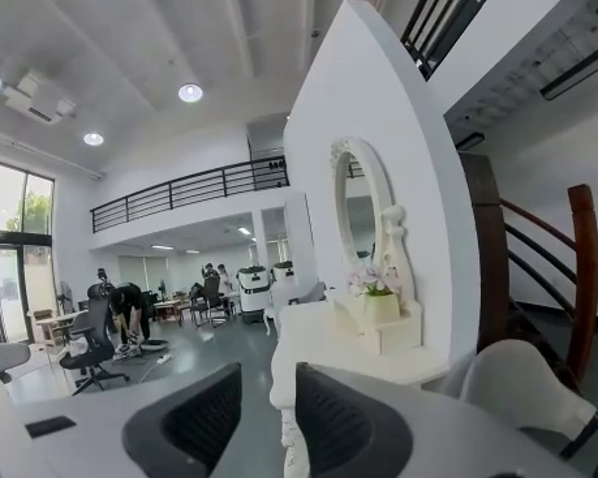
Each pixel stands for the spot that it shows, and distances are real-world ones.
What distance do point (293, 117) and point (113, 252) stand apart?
6.216m

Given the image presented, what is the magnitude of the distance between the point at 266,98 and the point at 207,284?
4723 millimetres

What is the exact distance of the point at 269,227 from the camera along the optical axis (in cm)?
499.7

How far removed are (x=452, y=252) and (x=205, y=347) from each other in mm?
2997

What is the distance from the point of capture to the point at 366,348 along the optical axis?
1.796 feet

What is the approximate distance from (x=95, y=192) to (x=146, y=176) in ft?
6.779

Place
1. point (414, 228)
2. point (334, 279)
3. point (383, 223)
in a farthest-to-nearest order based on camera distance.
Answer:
point (334, 279)
point (383, 223)
point (414, 228)

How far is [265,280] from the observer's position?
3.505 metres

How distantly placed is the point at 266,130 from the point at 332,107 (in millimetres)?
4592

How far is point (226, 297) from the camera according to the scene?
3.909 meters

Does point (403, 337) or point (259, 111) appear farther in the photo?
point (259, 111)

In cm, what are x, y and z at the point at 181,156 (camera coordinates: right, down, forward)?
(-294.3, -223.7, 449.1)

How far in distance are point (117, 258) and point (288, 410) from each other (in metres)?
6.957

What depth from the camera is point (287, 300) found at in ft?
7.331

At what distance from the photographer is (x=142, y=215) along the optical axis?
13.754ft

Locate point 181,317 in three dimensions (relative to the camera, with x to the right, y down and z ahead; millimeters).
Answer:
(-2755, 1805, 3896)

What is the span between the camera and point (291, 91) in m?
4.599

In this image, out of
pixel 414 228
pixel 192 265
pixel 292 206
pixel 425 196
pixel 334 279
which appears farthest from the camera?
pixel 192 265

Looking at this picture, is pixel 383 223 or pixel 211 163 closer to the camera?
pixel 383 223

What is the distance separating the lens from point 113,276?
14.107 ft

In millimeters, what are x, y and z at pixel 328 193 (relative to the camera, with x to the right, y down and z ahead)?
(217, -328, 1437)

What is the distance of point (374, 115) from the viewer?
657 millimetres

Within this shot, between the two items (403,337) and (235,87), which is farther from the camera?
(235,87)
